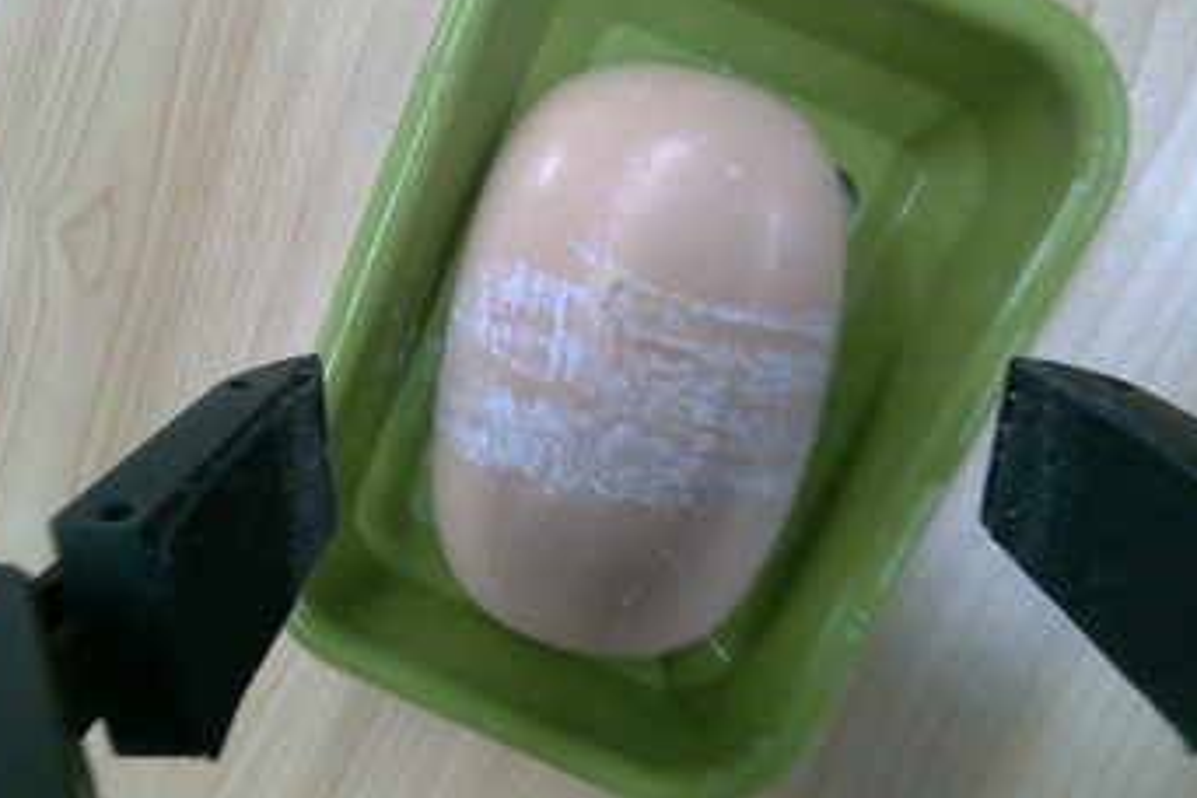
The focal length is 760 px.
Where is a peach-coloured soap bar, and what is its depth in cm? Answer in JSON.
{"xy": [645, 365], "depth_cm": 10.2}
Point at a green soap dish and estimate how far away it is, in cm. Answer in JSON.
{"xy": [1048, 120], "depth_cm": 10.3}
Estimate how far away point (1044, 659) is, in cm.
14.4
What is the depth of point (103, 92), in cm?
14.1
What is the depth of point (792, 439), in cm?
10.7
